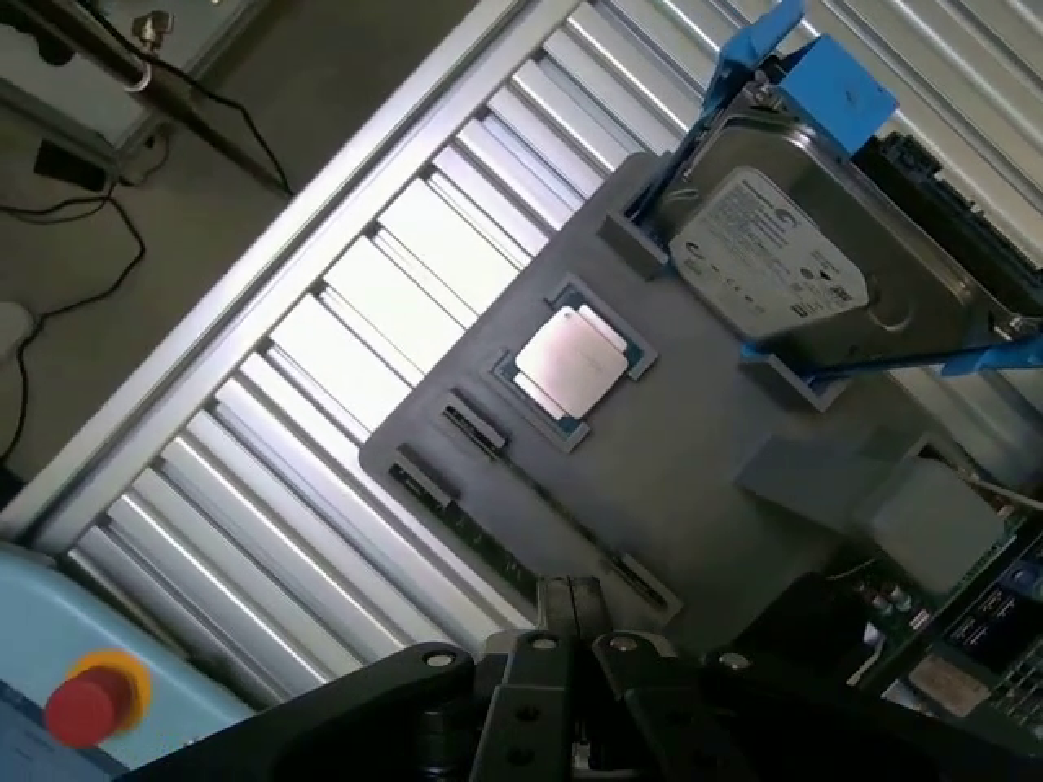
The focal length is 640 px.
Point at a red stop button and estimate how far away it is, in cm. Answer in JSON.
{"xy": [90, 699], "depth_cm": 26.1}
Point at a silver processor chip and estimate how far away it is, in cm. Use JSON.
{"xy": [572, 360], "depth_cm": 29.8}
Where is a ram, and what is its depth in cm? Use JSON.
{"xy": [484, 540], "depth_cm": 30.2}
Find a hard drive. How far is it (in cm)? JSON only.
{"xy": [768, 259], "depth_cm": 22.7}
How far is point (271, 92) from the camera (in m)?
1.135
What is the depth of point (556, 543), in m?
0.312
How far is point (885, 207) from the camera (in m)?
0.165
